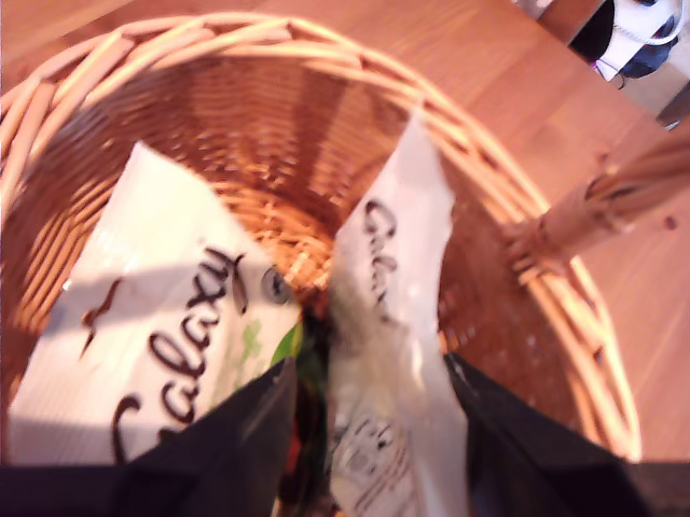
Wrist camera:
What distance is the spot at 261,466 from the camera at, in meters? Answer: 0.101 meters
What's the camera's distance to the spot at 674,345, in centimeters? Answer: 28.8 centimeters
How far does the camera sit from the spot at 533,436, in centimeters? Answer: 8.7 centimeters
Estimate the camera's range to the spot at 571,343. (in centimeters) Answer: 14.2 centimeters
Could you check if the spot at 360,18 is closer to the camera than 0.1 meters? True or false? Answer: false
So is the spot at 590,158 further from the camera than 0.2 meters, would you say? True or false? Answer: true
